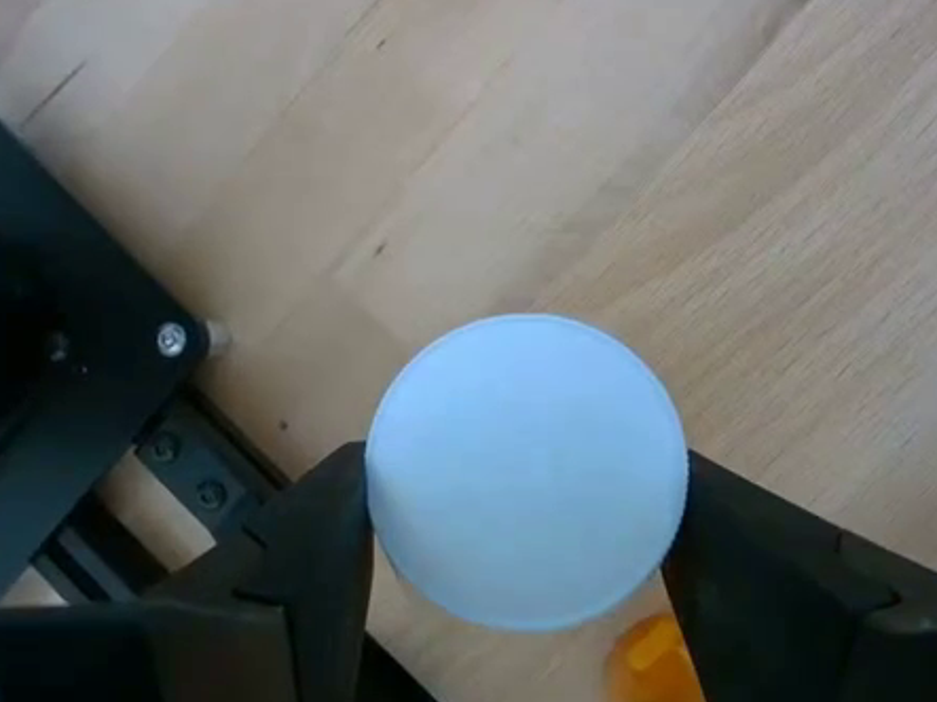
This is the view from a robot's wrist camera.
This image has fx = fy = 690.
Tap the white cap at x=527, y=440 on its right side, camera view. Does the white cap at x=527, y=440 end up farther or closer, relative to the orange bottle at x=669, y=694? farther
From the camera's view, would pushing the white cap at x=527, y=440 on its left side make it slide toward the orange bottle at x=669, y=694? yes
